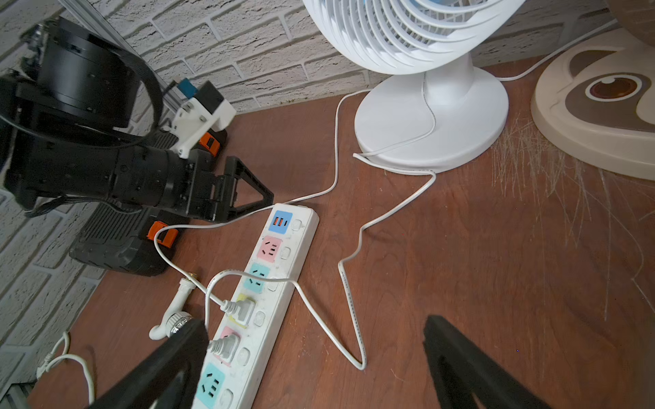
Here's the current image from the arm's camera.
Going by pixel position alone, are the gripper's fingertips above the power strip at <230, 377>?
Yes.
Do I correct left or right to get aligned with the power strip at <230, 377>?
The answer is left.
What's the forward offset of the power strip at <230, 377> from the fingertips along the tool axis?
It's 0.092m.
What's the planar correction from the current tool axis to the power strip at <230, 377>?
You'd move 0.106m left and 0.203m down.
